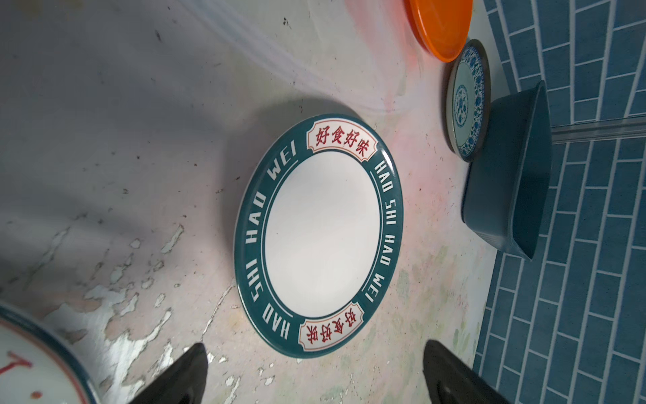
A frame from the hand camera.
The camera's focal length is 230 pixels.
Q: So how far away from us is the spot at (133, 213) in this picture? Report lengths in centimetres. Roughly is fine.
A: It's roughly 11 centimetres from the lens.
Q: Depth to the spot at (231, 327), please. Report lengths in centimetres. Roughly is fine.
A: The spot at (231, 327) sits about 15 centimetres away.
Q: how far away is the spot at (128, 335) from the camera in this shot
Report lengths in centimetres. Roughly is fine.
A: Roughly 12 centimetres from the viewpoint.
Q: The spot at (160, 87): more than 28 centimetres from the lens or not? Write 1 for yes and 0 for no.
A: 0
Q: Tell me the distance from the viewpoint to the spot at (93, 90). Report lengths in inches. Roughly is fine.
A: 4 inches from the camera.
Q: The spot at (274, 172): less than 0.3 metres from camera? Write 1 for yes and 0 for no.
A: 1
